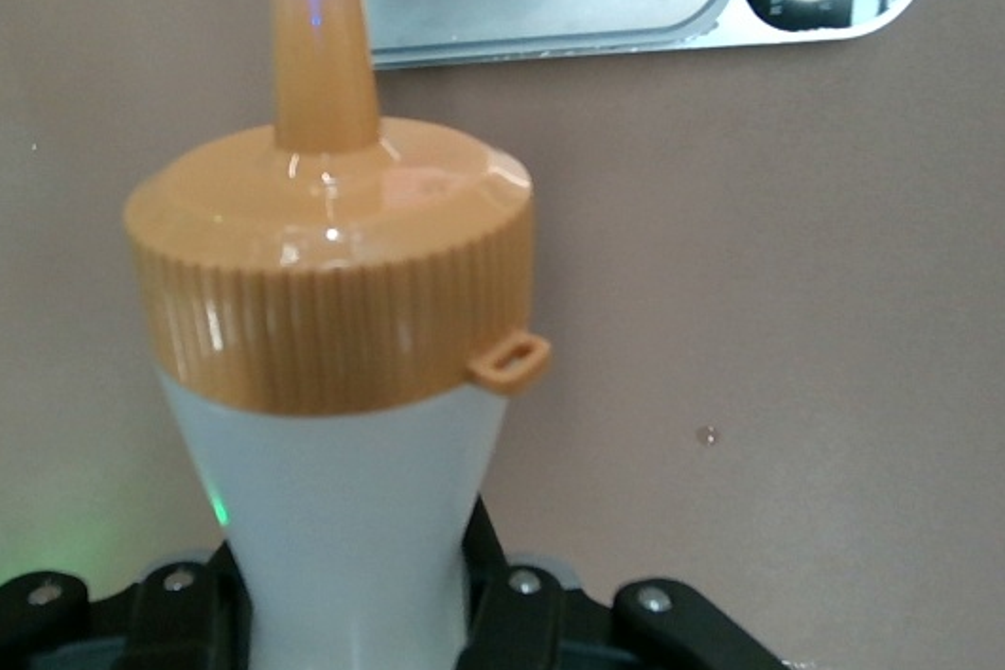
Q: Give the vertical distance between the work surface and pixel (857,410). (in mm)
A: Its height is 0 mm.
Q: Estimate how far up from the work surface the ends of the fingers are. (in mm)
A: The tips are 162 mm up.
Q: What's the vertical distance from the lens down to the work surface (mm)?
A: It's 287 mm up.
